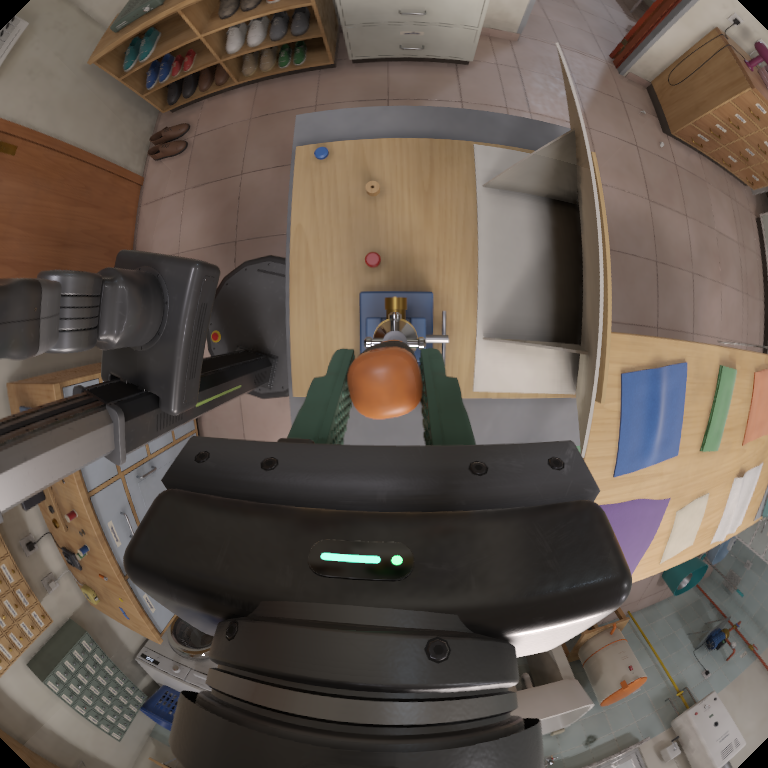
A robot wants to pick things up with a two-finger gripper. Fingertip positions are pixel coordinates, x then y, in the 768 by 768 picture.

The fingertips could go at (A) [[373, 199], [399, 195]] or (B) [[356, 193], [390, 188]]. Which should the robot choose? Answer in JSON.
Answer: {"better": "B", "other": "slips"}

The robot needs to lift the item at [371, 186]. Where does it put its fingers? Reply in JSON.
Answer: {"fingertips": [[360, 193], [386, 187]]}

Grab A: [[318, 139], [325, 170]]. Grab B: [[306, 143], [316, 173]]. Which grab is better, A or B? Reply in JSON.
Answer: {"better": "A", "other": "slips"}

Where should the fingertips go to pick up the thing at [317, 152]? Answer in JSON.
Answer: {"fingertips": [[309, 160], [335, 148]]}

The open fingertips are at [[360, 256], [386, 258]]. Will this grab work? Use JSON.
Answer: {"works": true}

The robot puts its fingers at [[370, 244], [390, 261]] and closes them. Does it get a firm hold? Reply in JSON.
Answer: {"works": false, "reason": "slips"}

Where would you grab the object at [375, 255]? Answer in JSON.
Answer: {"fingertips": [[358, 266], [387, 253]]}

